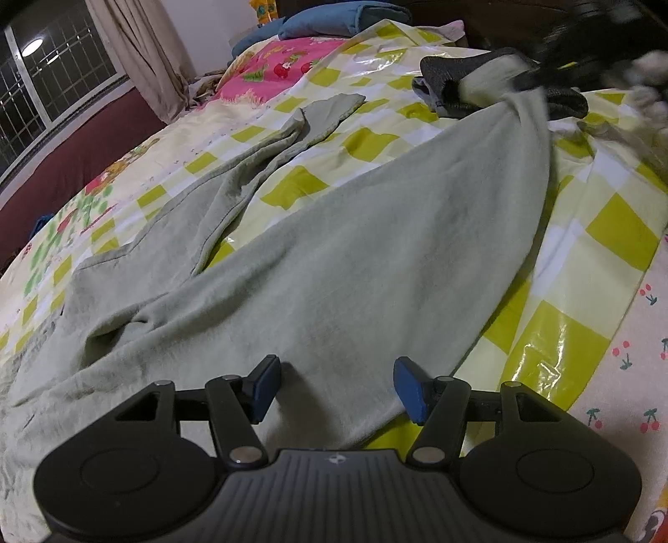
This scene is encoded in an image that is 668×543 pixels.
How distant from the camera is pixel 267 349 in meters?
0.173

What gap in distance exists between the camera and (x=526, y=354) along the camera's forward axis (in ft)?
0.438

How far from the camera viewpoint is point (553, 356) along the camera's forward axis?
0.401 ft

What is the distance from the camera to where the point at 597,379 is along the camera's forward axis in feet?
0.329

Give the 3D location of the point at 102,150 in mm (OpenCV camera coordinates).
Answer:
(-1463, -876, 1399)

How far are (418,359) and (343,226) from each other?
106mm

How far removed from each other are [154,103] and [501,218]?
6.910 feet

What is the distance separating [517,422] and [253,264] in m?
0.194

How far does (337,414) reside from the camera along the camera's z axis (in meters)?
0.144

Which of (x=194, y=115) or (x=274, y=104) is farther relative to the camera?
(x=194, y=115)

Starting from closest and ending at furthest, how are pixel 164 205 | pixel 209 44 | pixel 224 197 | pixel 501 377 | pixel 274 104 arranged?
pixel 501 377 < pixel 224 197 < pixel 164 205 < pixel 274 104 < pixel 209 44

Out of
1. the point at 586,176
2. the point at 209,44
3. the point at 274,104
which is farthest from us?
the point at 209,44

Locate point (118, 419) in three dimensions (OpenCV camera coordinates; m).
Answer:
(-0.061, 0.036, 0.066)

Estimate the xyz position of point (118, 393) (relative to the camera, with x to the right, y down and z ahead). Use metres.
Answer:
(-0.161, 0.076, 0.180)

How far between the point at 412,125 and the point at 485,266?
0.250 m

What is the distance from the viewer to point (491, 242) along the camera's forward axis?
0.577 ft

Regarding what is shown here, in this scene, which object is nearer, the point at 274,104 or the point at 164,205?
the point at 164,205

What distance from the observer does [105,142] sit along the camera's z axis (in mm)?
1391

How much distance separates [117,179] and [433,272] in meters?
0.825

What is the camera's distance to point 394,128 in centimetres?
34.1

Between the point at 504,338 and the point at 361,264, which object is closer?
the point at 504,338

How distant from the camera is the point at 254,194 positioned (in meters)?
0.316

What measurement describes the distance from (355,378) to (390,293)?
0.054 m
